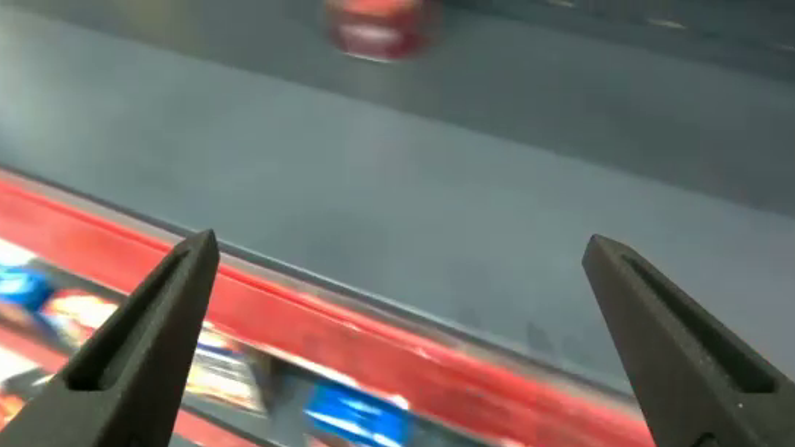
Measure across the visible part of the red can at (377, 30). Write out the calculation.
True span ≈ 7.3 cm
Edge pixels: (332, 30), (424, 30)
Span in the image = 424 - 332 = 92 px
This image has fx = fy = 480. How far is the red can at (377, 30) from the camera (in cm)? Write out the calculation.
Distance from the camera = focal length × true span / span in the image = 480 × 7.3 / 92 = 38.1 cm
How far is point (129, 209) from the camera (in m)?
0.283
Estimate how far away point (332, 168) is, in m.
0.305
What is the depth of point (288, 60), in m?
0.373
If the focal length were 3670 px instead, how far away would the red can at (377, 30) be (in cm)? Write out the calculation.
Distance from the camera = focal length × true span / span in the image = 3670 × 7.3 / 92 = 291.2 cm
